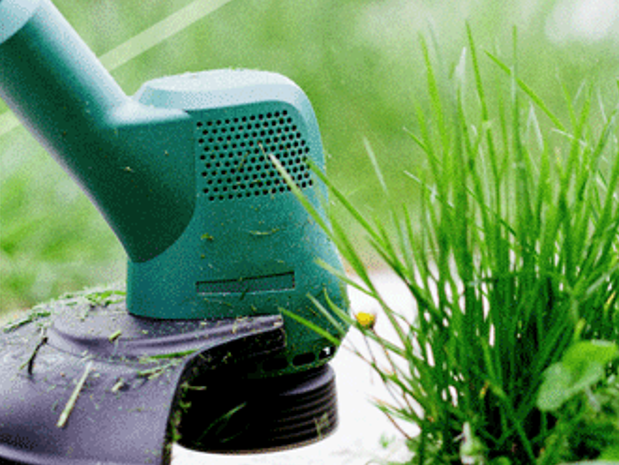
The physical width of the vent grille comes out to 2.1 inches.
